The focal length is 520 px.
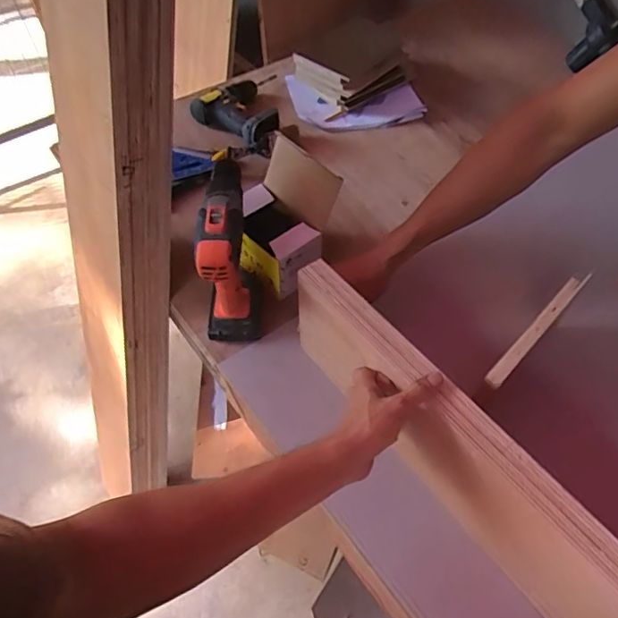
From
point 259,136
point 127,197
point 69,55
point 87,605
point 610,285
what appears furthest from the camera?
point 259,136

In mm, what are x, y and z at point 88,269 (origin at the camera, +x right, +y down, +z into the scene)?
(-361, -65, 884)

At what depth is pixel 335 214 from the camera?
956 millimetres

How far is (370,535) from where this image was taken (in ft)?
2.40

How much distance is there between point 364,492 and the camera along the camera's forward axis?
73.2 centimetres

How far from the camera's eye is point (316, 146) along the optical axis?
42.19 inches

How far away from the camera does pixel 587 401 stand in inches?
28.95

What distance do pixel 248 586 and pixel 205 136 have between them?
1.10m

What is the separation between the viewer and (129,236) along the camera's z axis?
0.75 metres

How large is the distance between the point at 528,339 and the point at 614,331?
0.25 m

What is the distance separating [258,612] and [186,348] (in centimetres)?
80.3

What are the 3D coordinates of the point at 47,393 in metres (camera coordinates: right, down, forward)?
(-0.813, 0.263, 1.691)

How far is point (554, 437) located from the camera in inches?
28.42

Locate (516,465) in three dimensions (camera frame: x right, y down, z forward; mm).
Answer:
(206, 155, 508)

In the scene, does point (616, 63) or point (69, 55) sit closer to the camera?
point (616, 63)

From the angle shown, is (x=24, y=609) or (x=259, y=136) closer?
(x=24, y=609)

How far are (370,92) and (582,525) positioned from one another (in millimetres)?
961

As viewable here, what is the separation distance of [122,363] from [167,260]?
235mm

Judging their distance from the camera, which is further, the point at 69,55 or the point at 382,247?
the point at 69,55

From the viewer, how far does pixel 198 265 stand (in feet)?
2.09

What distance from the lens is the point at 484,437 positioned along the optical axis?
53.0 centimetres

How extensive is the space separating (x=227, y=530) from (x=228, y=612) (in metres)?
1.07

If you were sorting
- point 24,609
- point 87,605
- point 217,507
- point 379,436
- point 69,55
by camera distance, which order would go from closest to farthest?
point 24,609 → point 87,605 → point 217,507 → point 379,436 → point 69,55
